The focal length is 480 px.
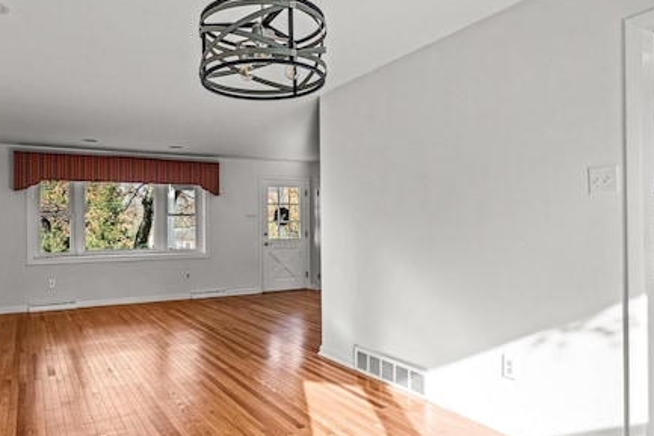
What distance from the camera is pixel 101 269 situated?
688cm

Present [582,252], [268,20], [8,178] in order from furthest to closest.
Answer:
1. [8,178]
2. [582,252]
3. [268,20]

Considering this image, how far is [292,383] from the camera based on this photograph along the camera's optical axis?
353cm

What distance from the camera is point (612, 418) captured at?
238cm

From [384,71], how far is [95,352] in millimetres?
3562

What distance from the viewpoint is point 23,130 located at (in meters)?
5.48

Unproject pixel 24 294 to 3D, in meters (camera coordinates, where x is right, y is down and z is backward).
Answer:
(-4.22, 1.07, -6.30)

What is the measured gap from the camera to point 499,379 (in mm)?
2871

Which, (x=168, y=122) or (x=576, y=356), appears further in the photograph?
(x=168, y=122)

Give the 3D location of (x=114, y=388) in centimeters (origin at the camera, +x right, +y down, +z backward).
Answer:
(-155, 124, -333)

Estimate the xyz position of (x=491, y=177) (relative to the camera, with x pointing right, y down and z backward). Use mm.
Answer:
(946, -234, -2959)

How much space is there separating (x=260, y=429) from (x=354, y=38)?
2.49 metres

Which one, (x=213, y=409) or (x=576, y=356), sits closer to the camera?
(x=576, y=356)

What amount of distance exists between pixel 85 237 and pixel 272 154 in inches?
125

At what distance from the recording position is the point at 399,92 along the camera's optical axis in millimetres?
3620

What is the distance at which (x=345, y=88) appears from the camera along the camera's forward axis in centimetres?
416

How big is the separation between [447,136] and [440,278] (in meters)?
0.92

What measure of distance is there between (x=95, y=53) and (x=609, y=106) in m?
3.08

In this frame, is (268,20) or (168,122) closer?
(268,20)

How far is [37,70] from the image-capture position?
3494 mm

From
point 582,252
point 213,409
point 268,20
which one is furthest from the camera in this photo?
point 213,409

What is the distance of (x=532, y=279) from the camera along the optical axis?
273 cm

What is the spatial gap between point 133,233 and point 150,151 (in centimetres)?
130
